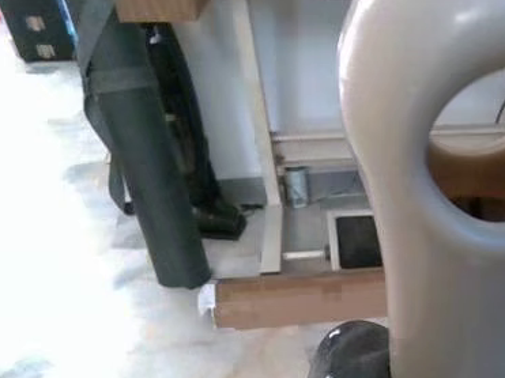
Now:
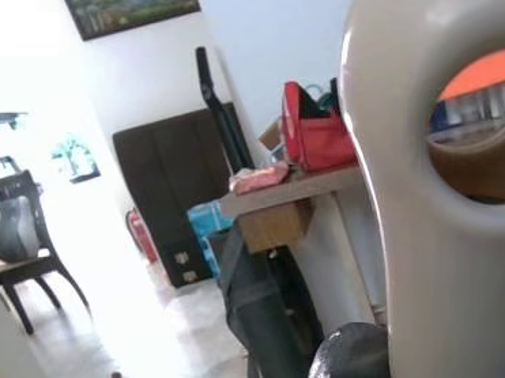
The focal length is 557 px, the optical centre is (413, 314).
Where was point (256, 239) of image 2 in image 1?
[130, 4]
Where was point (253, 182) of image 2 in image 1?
out of view
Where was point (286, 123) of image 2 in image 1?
out of view
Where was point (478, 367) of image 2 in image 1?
moved
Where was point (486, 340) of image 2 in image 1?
moved
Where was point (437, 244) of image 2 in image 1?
moved
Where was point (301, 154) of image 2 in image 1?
out of view
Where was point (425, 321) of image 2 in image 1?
moved
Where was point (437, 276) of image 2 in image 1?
moved
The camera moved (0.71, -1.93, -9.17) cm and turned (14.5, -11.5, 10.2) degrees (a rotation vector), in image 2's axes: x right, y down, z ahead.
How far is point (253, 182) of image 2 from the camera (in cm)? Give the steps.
In image 1: out of view, so can't triangulate
Depth by eye ≈ 111.7 cm
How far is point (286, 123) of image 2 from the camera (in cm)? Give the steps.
In image 1: out of view, so can't triangulate
Depth by eye ≈ 117.0 cm
